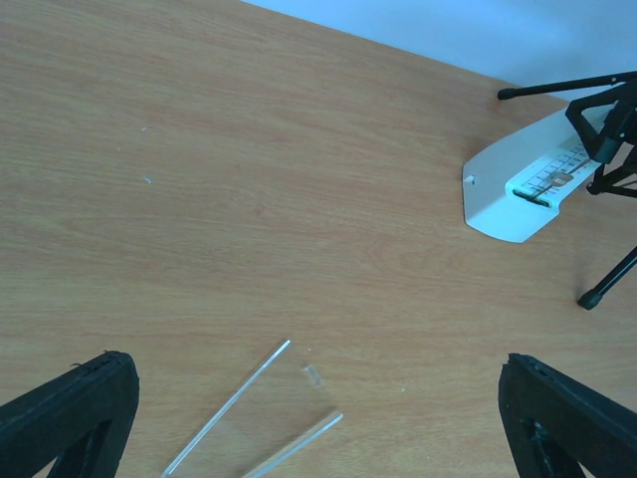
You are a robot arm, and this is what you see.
Quick one: is the white metronome leftward of the tool tip?
Options: No | Yes
Answer: No
Tell me how far the end effector's fingertips are from the black tripod music stand at (602, 144).
Options: 35.2 centimetres | 54.0 centimetres
Answer: 35.2 centimetres
Along the direction of approach, how far does the white metronome lie ahead of the tips?
Options: 7.8 centimetres | 16.8 centimetres | 36.1 centimetres
Answer: 36.1 centimetres
